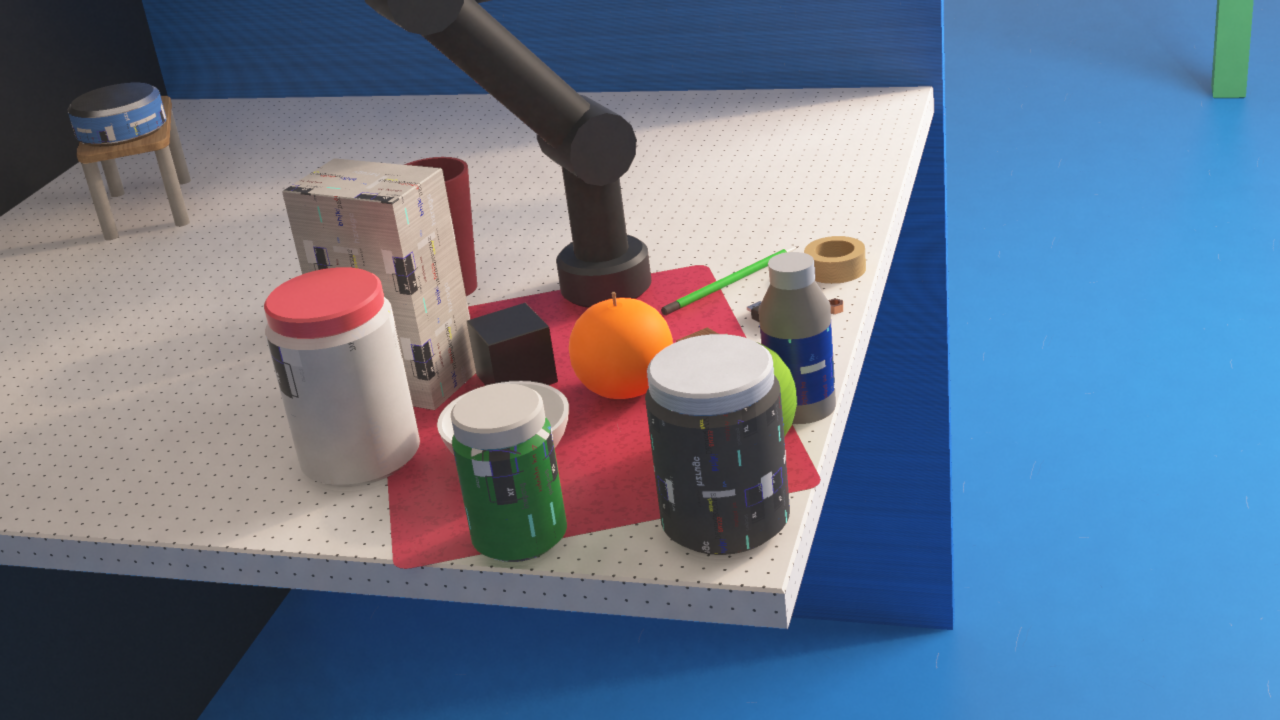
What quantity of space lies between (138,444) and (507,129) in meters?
0.622

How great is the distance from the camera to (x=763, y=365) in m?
0.900

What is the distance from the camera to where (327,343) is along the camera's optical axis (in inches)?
39.05

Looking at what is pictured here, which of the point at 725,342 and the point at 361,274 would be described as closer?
the point at 725,342

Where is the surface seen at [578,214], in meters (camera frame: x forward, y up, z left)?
(1.217, 0.114, 0.048)

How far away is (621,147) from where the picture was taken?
118.8cm

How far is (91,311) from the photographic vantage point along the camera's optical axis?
1.345 meters

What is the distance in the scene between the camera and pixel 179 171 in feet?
5.204

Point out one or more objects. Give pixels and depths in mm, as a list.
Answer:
- cube (512, 347): 1113 mm

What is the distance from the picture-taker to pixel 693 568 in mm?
927

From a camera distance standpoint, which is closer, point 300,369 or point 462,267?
point 300,369

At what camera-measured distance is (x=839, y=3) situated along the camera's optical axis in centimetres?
157.7

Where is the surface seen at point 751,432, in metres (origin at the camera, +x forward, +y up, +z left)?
(0.892, -0.042, -0.064)

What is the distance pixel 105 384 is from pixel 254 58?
675mm

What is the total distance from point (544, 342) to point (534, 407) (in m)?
0.208

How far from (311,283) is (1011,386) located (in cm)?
160.8

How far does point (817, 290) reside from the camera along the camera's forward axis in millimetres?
1025
